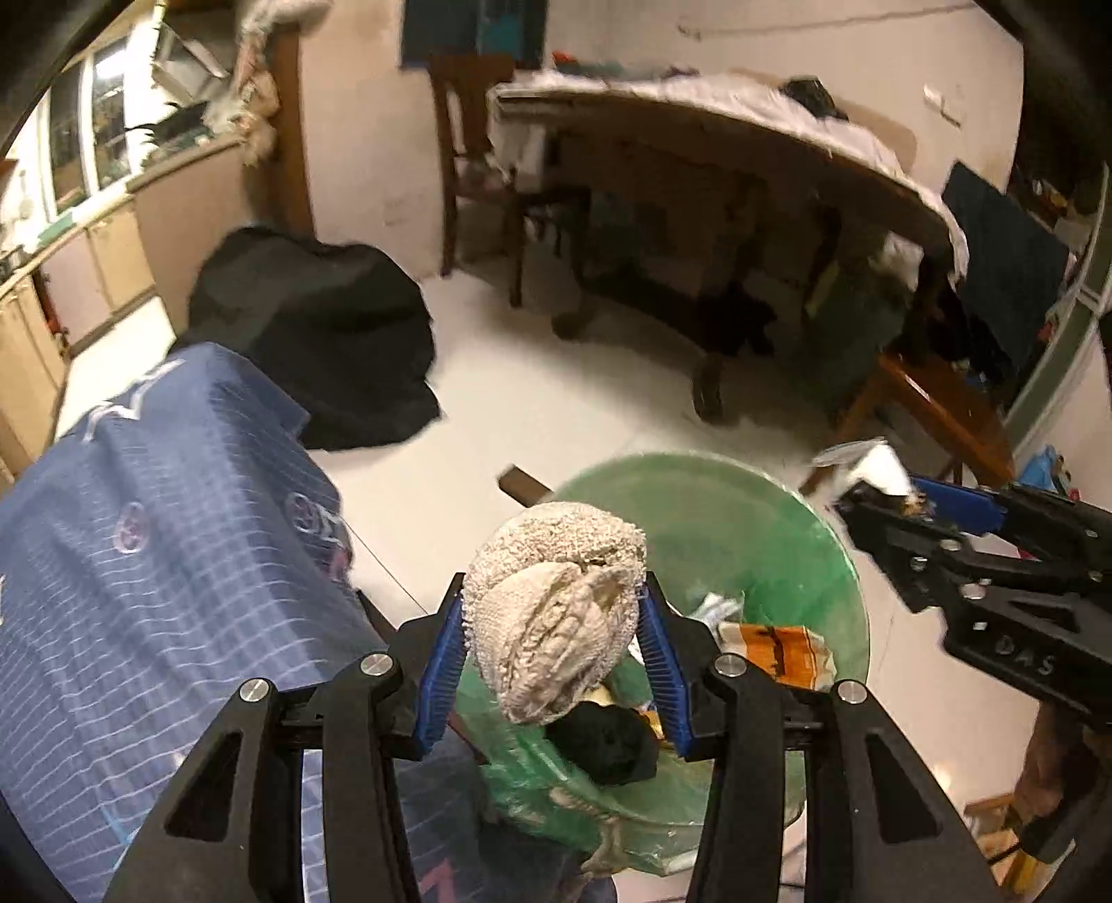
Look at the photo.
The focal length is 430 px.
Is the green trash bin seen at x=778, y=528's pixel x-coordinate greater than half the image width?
Yes.
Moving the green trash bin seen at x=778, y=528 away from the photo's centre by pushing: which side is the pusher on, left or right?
Left.
